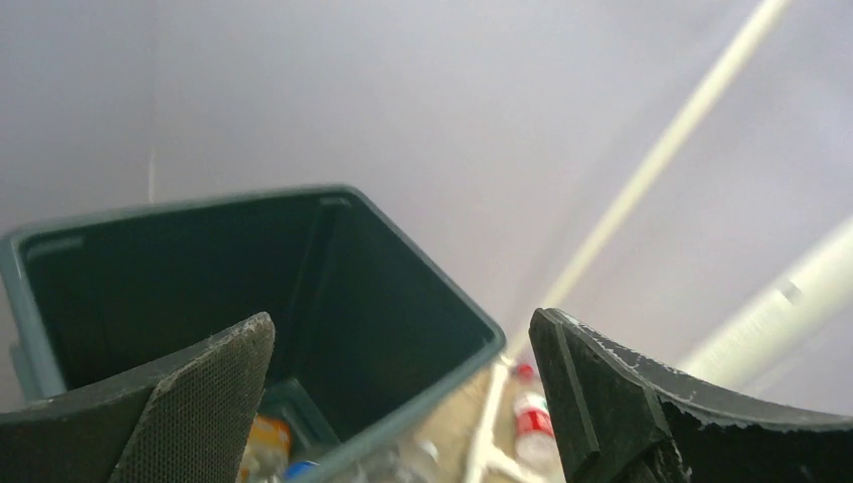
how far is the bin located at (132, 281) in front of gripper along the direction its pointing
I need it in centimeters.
Roughly 15.3 cm
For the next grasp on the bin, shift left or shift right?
Left
